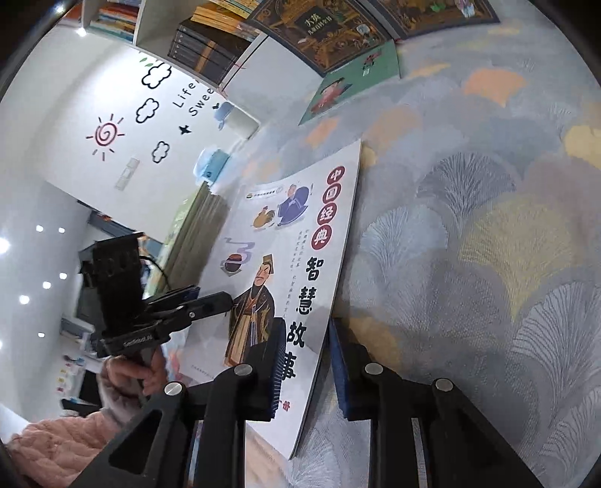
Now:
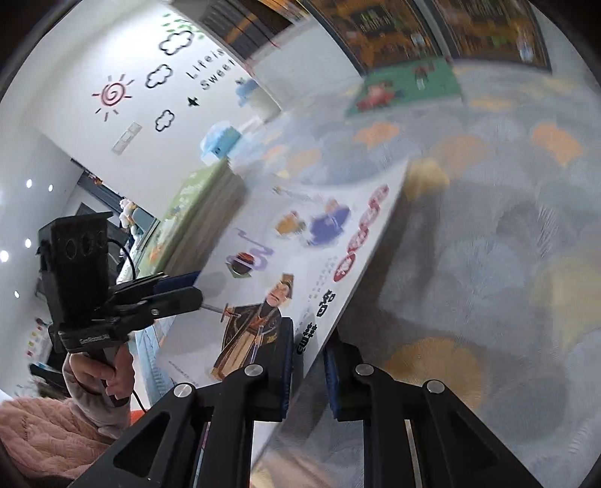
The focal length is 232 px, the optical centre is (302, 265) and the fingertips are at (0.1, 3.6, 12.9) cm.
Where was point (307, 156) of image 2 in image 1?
[270, 165]
